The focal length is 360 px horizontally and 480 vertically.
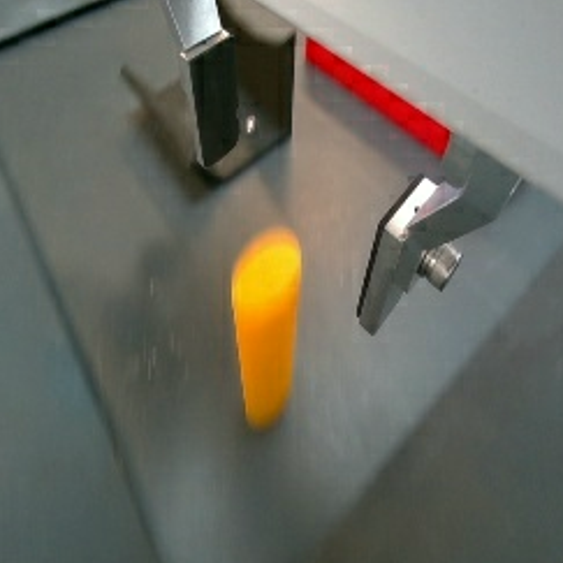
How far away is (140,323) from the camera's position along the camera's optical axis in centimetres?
25.2

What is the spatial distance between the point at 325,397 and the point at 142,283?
0.481ft

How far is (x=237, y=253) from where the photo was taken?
0.280m

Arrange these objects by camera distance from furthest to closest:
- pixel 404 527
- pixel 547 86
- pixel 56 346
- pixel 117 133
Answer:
pixel 117 133
pixel 56 346
pixel 404 527
pixel 547 86

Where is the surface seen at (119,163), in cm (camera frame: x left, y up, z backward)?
(14.6, 8.0, -32.1)

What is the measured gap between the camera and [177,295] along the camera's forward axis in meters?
0.262

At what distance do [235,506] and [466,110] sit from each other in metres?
0.191

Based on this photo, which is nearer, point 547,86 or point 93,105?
point 547,86

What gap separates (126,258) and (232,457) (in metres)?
0.144

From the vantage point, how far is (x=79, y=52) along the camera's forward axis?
0.399 meters

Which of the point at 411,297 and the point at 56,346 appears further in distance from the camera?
the point at 411,297

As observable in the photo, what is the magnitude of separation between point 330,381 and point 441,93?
0.186m

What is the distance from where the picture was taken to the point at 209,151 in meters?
0.179

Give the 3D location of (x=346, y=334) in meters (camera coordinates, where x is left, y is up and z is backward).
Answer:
(-0.045, -0.028, -0.251)

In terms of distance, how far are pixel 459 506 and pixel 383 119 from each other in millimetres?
273

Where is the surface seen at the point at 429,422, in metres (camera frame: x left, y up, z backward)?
(-0.086, -0.062, -0.211)

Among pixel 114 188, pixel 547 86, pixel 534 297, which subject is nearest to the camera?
pixel 547 86

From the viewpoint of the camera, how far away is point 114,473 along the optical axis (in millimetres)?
194

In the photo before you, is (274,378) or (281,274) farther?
(274,378)

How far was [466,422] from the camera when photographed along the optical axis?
197mm

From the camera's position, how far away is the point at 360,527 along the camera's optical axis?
183 millimetres

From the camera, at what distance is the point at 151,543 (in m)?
0.193

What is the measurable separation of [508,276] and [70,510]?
0.305 m
